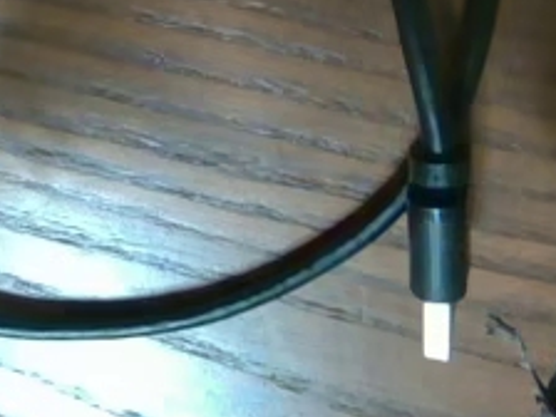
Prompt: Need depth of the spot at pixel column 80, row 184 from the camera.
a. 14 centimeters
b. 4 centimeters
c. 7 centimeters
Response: a. 14 centimeters

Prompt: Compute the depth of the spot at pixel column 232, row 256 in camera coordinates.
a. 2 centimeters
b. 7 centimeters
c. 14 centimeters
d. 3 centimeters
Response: c. 14 centimeters

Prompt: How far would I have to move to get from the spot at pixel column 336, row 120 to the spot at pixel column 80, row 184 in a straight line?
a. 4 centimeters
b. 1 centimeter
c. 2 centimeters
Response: a. 4 centimeters

